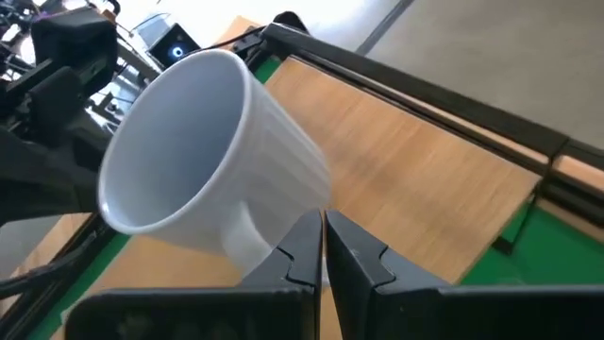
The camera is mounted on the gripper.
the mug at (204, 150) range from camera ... 15.9 cm
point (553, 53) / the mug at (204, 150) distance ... 140.4 cm
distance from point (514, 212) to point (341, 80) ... 12.3 cm
